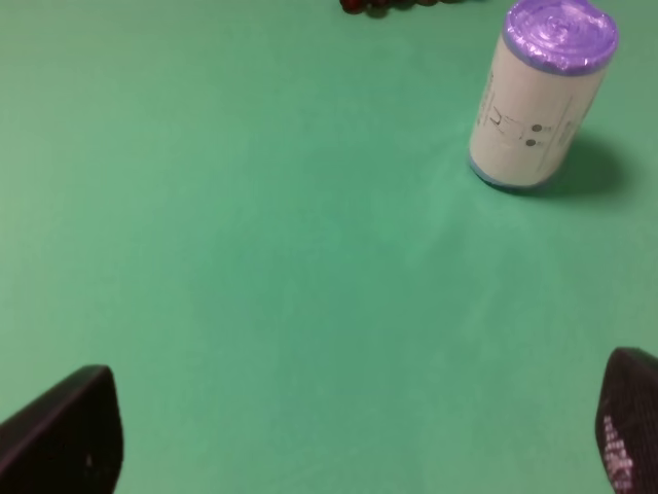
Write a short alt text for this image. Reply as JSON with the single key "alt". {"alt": "Gripper view of a green surface with a few items near its far side"}
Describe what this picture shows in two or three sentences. A pale container with a shiny purple top sits on a plain green surface near the upper right. Part of a dark red, bumpy object shows at the top edge. Dark gripper fingers are visible in the two lower corners.
Say how far the surface at x=613, y=380 is from the surface at x=408, y=201. Report lengths in m. 0.311
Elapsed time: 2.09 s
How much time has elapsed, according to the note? The elapsed time is 2.09 s.
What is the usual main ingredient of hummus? Chickpeas
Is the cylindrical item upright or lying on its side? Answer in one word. Upright
Find the distance between the can at x=528, y=103 and the camera. Report lengths in m. 0.358
